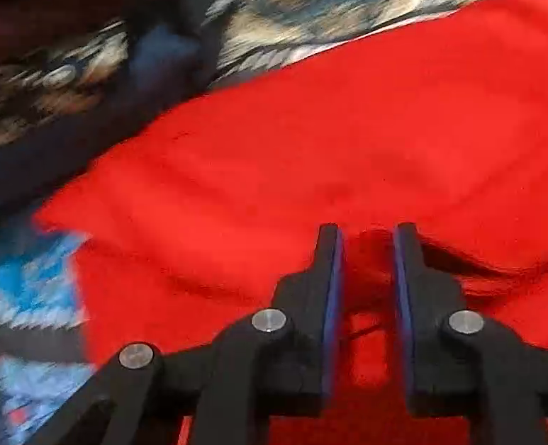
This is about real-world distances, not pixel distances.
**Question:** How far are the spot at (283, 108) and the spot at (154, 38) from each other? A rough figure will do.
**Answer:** Approximately 0.10 metres.

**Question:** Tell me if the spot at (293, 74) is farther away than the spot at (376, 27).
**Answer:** No.

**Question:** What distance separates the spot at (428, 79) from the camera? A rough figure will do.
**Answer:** Approximately 0.23 metres.

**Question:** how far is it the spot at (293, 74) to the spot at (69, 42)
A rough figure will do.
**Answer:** Approximately 0.14 metres.

